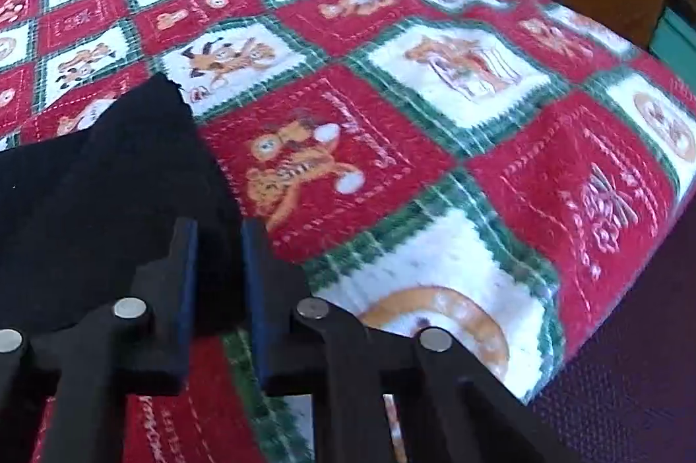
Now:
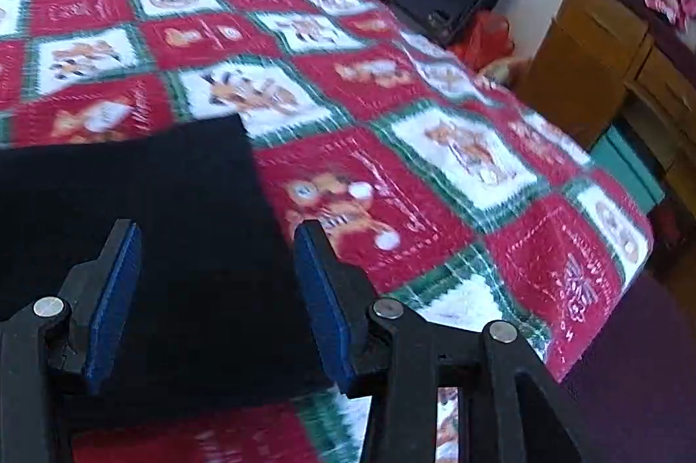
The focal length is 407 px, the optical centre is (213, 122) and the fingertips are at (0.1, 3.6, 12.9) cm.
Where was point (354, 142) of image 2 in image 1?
[326, 82]
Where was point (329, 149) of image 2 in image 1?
[299, 96]
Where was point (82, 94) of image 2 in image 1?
[79, 97]
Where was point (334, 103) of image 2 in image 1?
[311, 45]
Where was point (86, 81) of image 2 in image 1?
[82, 84]
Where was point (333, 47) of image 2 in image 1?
out of view
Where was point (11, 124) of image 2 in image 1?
[20, 139]
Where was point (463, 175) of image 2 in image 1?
[445, 92]
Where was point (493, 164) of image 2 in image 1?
[487, 72]
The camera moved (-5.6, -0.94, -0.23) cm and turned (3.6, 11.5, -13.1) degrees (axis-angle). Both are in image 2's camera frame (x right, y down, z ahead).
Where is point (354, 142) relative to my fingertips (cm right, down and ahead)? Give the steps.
In image 1: (326, 82)
Lens distortion: small
With the camera's turn undone = (326, 82) rotated by (-3.6, -11.5, 13.1) degrees = (245, 125)
Disparity in x = 245 - 354 = -109 px
Pixels from centre = 245 - 213 = 32 px
Depth = (focal length * move right - pixels from centre * move ahead) / disparity = (407 * (-5.6) - 32 * (-0.23)) / (-109) = (-2279.2 - (-7.36)) / (-109) = -2271.84 / (-109) = 20.8 cm
Right of the camera ≈ 7.5 cm
Down from the camera ≈ 1.1 cm
Offset = (right, down, depth) - fingertips = (7.5, 1.1, 20.8) - (0.1, 3.6, 12.9) = (7.4, -2.5, 7.9) cm
Is that point where the fingertips would close? no
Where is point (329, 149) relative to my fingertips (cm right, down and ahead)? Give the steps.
In image 1: (299, 96)
Lens distortion: small
With the camera's turn undone = (299, 96) rotated by (-3.6, -11.5, 13.1) degrees = (217, 132)
Disparity in x = 217 - 329 = -112 px
Pixels from centre = 217 - 213 = 4 px
Depth = (focal length * move right - pixels from centre * move ahead) / disparity = (407 * (-5.6) - 4 * (-0.23)) / (-112) = (-2279.2 - (-0.92)) / (-112) = -2278.28 / (-112) = 20.3 cm
Right of the camera ≈ 6.0 cm
Down from the camera ≈ 1.4 cm
Offset = (right, down, depth) - fingertips = (6.0, 1.4, 20.3) - (0.1, 3.6, 12.9) = (5.9, -2.2, 7.4) cm
Is that point where the fingertips would close? no
